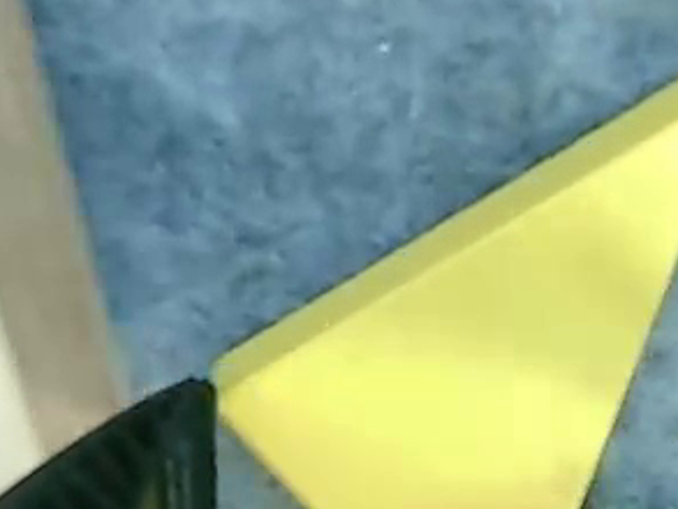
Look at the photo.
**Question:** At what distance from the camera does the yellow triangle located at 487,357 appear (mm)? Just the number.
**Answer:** 123

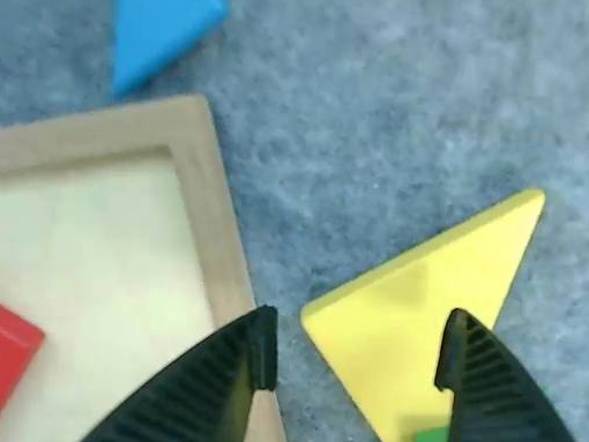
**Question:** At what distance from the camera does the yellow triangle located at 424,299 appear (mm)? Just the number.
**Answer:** 132

